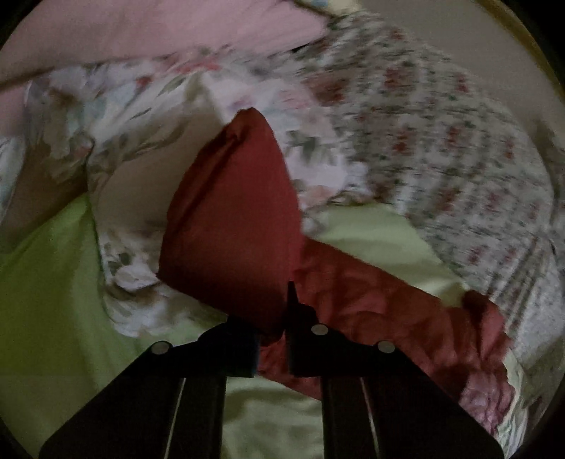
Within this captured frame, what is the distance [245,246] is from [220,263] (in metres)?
0.012

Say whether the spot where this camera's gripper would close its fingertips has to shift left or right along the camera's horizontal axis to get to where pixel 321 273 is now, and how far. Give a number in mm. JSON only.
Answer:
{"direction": "right", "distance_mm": 44}

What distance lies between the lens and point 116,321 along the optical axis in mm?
124

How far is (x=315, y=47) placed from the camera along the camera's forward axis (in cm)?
27.0

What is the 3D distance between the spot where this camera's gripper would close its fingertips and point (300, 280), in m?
0.059

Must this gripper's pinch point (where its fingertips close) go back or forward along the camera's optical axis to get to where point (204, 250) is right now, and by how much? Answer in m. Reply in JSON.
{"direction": "back", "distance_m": 0.053}

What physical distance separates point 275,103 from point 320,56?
213 millimetres

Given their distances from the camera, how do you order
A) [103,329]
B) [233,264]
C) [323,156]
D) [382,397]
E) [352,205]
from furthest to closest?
[352,205], [323,156], [103,329], [233,264], [382,397]

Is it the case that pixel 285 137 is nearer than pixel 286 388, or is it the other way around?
pixel 286 388

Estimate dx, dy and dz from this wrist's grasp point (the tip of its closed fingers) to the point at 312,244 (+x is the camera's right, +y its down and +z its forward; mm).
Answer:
(38, -22, 77)

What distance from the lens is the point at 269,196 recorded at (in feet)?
0.340

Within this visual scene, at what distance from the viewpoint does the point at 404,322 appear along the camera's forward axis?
172mm

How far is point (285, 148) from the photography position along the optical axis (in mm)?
193

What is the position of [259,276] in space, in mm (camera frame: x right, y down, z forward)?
(-6, 18, 88)

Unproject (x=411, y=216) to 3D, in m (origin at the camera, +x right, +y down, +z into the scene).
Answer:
(0.242, -0.027, 0.326)

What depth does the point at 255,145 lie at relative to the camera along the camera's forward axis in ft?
0.314

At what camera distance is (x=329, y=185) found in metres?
0.244

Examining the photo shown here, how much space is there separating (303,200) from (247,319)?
161 mm

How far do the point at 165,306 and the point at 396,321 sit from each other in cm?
20.4

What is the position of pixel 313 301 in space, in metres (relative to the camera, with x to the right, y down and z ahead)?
(0.034, 0.059, 0.175)

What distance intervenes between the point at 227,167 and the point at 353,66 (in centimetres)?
34.9

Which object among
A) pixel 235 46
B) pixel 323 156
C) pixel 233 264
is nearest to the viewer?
pixel 233 264

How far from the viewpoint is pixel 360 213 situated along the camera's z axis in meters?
0.279

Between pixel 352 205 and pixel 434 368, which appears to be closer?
pixel 434 368

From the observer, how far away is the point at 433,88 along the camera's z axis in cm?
21.7

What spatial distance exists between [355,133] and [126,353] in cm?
42.4

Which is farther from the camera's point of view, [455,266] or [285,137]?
[455,266]
